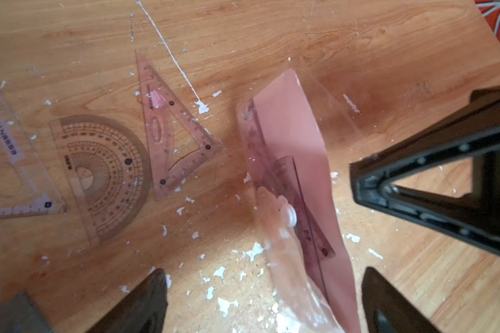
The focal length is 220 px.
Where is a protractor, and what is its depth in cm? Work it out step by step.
Pixel: (108, 173)
Opposite edges: (89, 115), (129, 223)
Size in pixels = √((129 - 89)² + (223 - 115)²) = 115 px
Actual size ≈ 9.1 cm
Distance = focal length × actual size / size in pixels = 220 × 9.1 / 115 = 17.4 cm
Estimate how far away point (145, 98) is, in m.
0.20
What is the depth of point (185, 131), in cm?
19.9
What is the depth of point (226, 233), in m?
0.19
